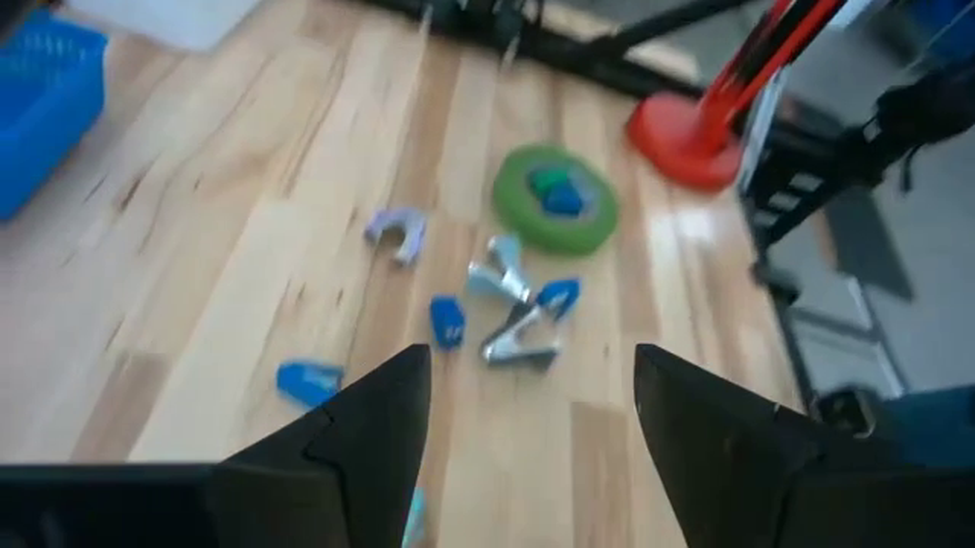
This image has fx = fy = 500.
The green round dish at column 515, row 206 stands 2.2 cm high.
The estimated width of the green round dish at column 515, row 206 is 12.0 cm.
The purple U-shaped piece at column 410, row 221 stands 1.7 cm high.
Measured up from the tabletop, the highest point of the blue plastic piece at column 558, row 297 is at 1.6 cm.
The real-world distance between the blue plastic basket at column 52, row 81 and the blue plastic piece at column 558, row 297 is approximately 42.1 cm.
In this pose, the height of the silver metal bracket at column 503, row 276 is 2.0 cm.
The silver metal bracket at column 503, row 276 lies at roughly 39.7 cm from the camera.
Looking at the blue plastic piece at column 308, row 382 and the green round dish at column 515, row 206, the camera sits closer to the blue plastic piece.
